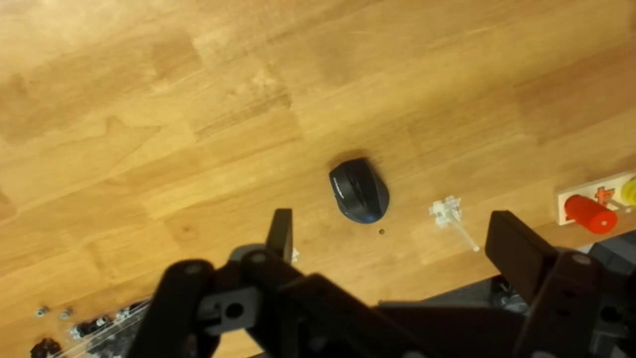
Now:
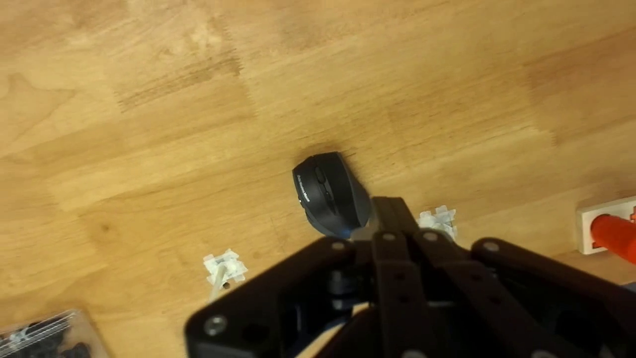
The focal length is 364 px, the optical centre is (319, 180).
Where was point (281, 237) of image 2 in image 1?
[325, 228]
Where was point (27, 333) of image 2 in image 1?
[129, 312]
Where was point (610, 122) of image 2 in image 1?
[581, 125]
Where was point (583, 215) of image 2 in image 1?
[559, 196]
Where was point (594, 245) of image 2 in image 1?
[567, 218]
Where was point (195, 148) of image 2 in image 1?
[256, 165]
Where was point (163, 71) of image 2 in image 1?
[229, 108]
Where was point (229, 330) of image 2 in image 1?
on the gripper
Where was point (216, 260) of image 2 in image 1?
hidden
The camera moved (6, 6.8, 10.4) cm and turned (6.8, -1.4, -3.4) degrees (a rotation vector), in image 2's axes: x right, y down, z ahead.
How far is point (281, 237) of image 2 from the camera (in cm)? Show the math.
Same point in image 1: (325, 228)
Lens distortion: small
Without the rotation = (325, 228) rotated by (-6.8, 1.4, 3.4) degrees = (330, 273)
Disparity in x = 330 − 281 = 49 px
Pixels from centre = 330 − 319 = 11 px
Depth = (focal length × move right − pixels from centre × move ahead) / disparity = (364 × 6 − 11 × 10.4) / 49 = (2184 − 114.4) / 49 = 2069.6 / 49 = 42.2 cm
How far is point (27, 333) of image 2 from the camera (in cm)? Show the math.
Same point in image 1: (129, 312)
Lens distortion: small
Without the rotation = (129, 312) rotated by (-6.8, 1.4, 3.4) degrees = (122, 349)
Disparity in x = 122 − 27 = 95 px
Pixels from centre = 122 − 319 = -197 px
Depth = (focal length × move right − pixels from centre × move ahead) / disparity = (364 × 6 − (-197) × 10.4) / 95 = (2184 − (-2048.8)) / 95 = 4232.8 / 95 = 44.6 cm
